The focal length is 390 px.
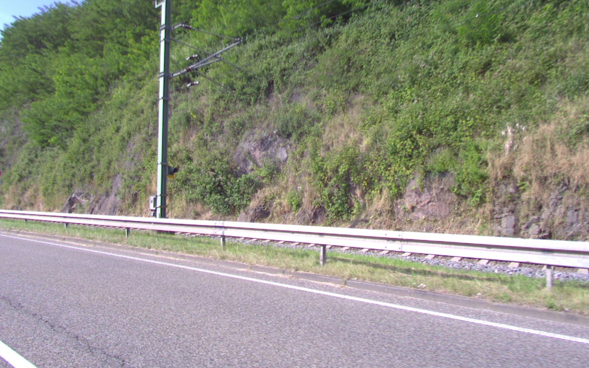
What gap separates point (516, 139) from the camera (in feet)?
44.9

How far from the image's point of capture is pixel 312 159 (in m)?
19.0

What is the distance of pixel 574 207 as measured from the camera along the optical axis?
1234 cm

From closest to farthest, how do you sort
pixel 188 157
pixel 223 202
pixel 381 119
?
pixel 381 119 → pixel 223 202 → pixel 188 157

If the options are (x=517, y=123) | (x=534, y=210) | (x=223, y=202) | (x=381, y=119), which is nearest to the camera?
(x=534, y=210)

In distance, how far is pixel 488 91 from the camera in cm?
1558

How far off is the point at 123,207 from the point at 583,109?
24.6 m

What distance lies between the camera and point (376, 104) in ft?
61.9

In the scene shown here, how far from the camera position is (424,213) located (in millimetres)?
15282

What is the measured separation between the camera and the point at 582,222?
1218 cm

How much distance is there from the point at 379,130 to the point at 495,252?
12096 mm

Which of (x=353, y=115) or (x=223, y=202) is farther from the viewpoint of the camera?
(x=223, y=202)

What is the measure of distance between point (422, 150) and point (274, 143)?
27.1ft

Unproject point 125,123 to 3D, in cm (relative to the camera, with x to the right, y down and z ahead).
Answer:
(-1287, -447, 2895)

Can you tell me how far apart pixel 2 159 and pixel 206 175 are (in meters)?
33.5

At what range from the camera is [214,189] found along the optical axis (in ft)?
69.6

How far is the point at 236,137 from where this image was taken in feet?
73.9

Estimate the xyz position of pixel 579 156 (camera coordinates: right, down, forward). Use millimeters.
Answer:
(8385, -802, 12449)

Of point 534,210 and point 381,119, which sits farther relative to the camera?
point 381,119

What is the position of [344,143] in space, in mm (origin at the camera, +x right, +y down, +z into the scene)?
(2205, -1778, 18069)

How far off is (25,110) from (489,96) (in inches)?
1833

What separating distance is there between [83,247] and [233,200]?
10.9 metres

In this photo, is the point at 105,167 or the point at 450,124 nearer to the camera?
the point at 450,124
